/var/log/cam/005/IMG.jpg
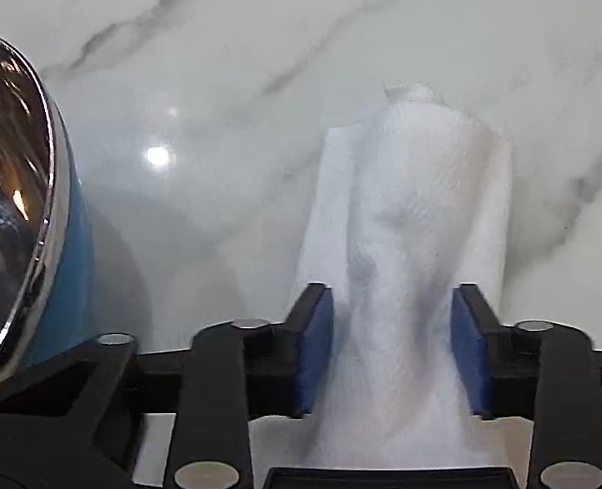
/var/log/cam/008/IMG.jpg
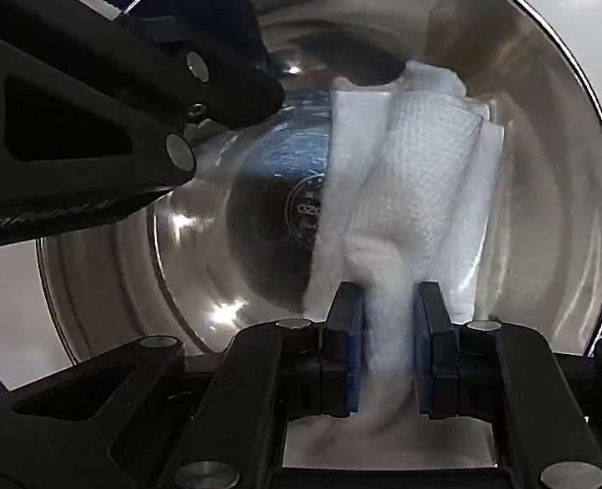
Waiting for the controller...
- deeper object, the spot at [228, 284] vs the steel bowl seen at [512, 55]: spot at [228, 284]
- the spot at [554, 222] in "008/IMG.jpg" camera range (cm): 14
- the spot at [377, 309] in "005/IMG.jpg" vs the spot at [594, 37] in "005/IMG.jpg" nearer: spot at [377, 309] in "005/IMG.jpg"
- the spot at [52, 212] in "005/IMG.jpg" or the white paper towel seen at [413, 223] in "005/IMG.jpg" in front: spot at [52, 212] in "005/IMG.jpg"
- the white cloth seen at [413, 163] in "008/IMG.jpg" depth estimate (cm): 13
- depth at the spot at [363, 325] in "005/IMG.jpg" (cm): 15
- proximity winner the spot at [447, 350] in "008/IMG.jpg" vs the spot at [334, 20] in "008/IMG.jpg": spot at [447, 350] in "008/IMG.jpg"
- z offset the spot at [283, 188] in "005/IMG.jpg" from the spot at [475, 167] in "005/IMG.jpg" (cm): 3
